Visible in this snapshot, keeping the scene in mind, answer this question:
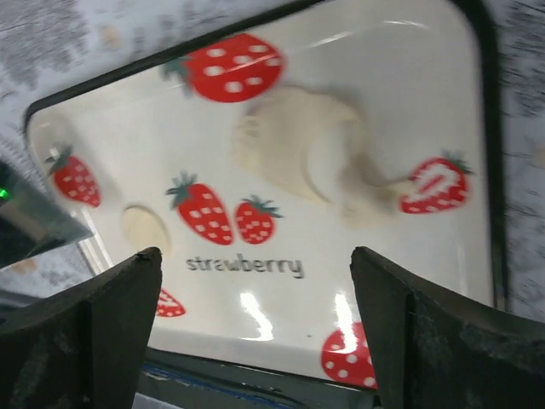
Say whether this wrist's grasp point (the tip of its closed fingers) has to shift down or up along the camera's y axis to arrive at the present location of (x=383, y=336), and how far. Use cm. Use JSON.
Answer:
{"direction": "down", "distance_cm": 2.1}

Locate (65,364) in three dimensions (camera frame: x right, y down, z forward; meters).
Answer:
(-0.043, 0.033, 0.074)

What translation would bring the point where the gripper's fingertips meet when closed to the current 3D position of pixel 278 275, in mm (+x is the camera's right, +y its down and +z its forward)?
(11, 34, 131)

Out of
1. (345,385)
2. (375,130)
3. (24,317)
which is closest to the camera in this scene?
(24,317)

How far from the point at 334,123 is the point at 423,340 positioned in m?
0.143

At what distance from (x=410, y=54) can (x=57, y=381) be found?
7.31 inches

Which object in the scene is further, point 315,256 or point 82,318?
point 315,256

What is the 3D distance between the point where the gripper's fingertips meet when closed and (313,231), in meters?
0.105

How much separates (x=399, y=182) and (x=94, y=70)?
22.8 centimetres

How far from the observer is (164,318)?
37.4cm

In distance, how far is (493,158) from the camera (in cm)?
18.0

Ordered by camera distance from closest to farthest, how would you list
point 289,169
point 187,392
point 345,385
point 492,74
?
1. point 492,74
2. point 289,169
3. point 345,385
4. point 187,392

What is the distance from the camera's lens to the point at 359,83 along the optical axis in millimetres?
193

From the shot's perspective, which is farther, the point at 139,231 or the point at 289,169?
the point at 139,231

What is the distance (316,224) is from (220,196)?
0.240 feet

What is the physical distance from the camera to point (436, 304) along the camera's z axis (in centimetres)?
8.7

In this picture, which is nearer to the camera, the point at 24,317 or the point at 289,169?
the point at 24,317

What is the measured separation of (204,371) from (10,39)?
0.359 metres

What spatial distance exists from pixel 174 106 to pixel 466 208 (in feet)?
0.623

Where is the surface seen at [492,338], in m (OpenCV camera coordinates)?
(0.036, 0.022, 0.061)

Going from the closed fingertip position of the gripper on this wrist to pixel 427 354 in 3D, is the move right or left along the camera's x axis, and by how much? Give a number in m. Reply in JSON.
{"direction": "right", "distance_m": 0.042}

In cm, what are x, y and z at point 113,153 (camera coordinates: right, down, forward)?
(-13.0, -4.1, 29.5)

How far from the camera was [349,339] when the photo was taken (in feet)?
0.917

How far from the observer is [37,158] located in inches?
12.64

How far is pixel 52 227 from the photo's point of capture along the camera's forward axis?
1.025ft

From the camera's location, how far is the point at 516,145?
0.587 feet

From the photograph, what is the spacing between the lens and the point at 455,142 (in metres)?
0.187
